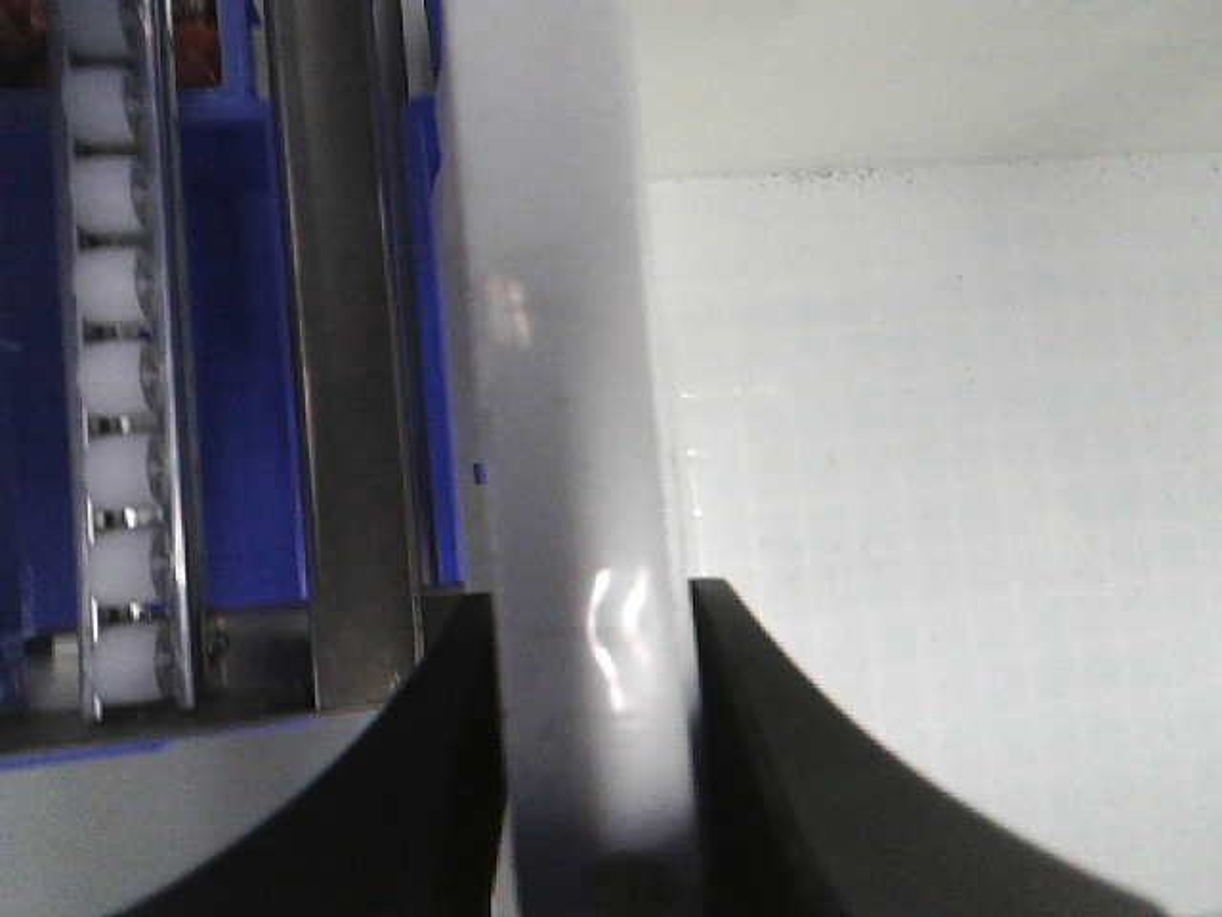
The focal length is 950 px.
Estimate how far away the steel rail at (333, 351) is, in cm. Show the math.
Physical size ≈ 3.3 cm
Edges: (298, 354), (395, 348)
Size in the image = √((395 − 298)² + (354 − 348)²) = 97 px
Depth = focal length × physical size / size in the image = 950 × 3.3 / 97 = 32.3 cm
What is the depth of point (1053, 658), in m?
0.310
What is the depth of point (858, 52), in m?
0.245
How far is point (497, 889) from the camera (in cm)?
10.5
